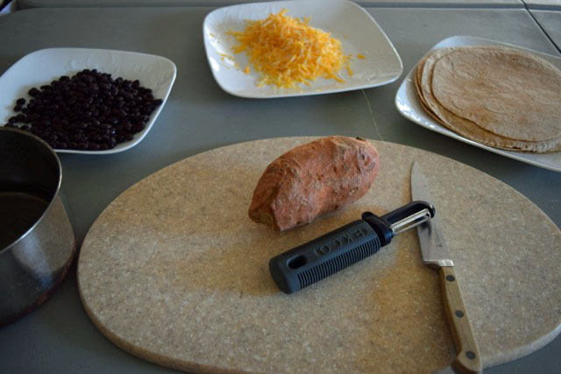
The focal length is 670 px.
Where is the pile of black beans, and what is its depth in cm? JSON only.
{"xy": [86, 111], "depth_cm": 84.6}
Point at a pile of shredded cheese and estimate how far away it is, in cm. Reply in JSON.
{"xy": [290, 51], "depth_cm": 95.3}
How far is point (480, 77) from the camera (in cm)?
91.7
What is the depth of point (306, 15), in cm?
107.1
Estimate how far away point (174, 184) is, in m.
0.773
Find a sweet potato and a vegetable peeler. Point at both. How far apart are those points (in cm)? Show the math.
Sweet potato: at (314, 181), depth ≈ 70.4 cm
Vegetable peeler: at (344, 246), depth ≈ 67.0 cm
Gap in the image plane ≈ 7.2 cm
Depth gap = 70.4 - 67.0 = 3.4 cm
Straight-line distance = √(gap in the image plane² + depth gap²) = √(7.2² + 3.4²) = 8.0 cm
